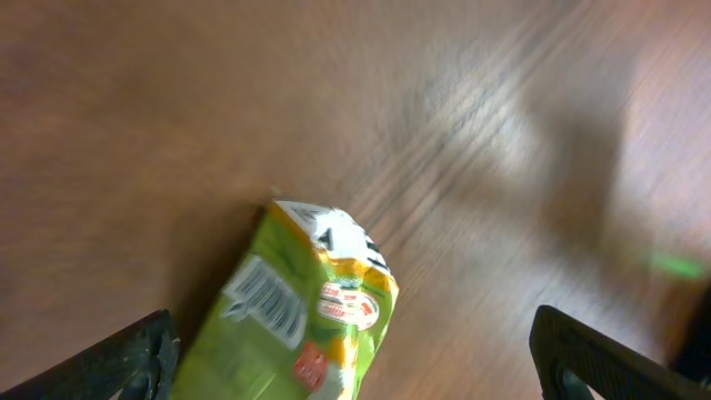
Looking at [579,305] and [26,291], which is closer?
[26,291]

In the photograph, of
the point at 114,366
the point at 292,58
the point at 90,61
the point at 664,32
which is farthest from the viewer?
the point at 664,32

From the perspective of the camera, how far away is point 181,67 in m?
0.13

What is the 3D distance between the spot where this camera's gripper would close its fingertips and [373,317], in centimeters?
2.8

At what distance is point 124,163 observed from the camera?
0.12m

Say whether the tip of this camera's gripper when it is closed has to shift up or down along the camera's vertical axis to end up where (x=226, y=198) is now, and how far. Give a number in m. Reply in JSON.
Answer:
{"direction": "up", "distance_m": 0.035}

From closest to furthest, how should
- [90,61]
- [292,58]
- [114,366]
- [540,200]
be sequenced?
[114,366]
[90,61]
[292,58]
[540,200]

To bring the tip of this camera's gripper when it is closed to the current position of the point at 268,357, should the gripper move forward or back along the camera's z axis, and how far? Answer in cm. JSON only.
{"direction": "forward", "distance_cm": 2.0}

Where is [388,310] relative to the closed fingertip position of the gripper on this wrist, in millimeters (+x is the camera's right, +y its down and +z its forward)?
(12, 4, 31)

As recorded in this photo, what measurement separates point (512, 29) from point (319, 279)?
161 mm

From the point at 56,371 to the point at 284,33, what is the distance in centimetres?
12.4

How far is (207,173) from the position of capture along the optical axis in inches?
5.34

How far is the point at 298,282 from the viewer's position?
114 mm

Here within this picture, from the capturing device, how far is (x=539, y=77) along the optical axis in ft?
0.64

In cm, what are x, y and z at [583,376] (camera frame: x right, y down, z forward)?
(4.7, 3.6, 7.4)

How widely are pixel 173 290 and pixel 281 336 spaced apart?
53 millimetres

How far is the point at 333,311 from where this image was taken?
110 mm

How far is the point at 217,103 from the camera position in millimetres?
133

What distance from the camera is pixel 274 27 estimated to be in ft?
0.45

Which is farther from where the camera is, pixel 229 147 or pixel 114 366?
pixel 229 147

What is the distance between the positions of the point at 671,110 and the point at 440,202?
0.664 feet

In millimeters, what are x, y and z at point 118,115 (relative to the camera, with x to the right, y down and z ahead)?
(-81, -29, 121)

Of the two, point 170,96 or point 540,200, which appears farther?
point 540,200

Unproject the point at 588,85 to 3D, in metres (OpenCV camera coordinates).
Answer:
(0.138, -0.069, 0.212)

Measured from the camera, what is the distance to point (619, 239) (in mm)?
250

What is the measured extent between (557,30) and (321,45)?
137mm

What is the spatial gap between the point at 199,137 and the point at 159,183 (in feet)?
0.07
